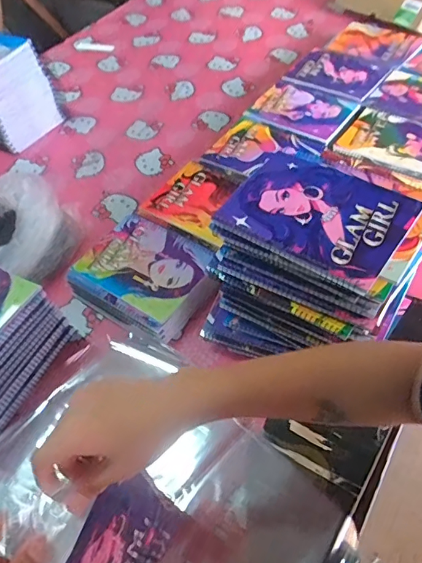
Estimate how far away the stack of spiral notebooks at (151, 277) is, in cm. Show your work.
Opposite edges: (91, 248), (203, 304)
Physical span: about 20.0 cm
Span in the image = sqrt((203 - 91)^2 + (304 - 248)^2) = 125 px
Focal length: about 470 px
Depth = focal length * physical span / span in the image = 470 * 20.0 / 125 = 75.2 cm
